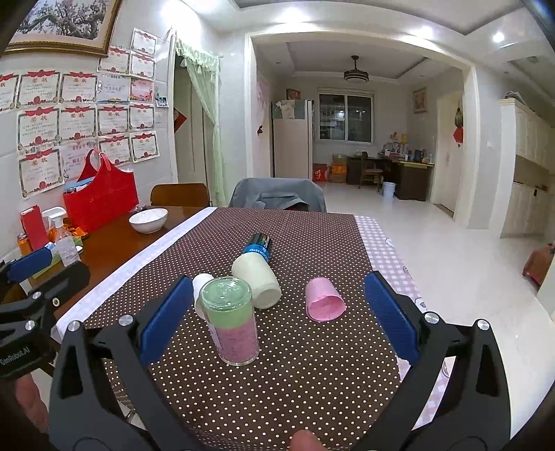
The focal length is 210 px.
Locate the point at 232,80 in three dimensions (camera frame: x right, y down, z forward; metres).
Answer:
(-0.555, -1.611, 2.193)

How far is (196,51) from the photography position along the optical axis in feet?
5.107

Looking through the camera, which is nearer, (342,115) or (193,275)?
(193,275)

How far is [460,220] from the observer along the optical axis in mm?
2361

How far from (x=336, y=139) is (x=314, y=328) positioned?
5.091m

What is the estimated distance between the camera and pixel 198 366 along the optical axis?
0.819 ft

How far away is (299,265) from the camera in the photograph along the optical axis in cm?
53.1

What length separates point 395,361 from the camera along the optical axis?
0.783ft

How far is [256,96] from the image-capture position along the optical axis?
2.534 metres

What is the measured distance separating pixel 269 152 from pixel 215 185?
4.891ft

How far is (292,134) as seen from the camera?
3801 millimetres

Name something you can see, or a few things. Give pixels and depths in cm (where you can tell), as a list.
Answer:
- upright clear jar (231, 321)
- pink cup (324, 300): 34.7 cm

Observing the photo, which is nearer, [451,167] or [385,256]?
[385,256]

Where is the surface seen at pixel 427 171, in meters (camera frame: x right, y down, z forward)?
(2.826, -0.806, 3.289)

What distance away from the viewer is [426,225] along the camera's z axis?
244.5 centimetres

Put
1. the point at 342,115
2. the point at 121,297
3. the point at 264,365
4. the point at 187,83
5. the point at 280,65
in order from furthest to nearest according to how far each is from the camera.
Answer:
the point at 342,115, the point at 280,65, the point at 187,83, the point at 121,297, the point at 264,365

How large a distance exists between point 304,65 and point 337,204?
2.991 meters

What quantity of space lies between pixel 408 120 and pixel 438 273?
4151mm
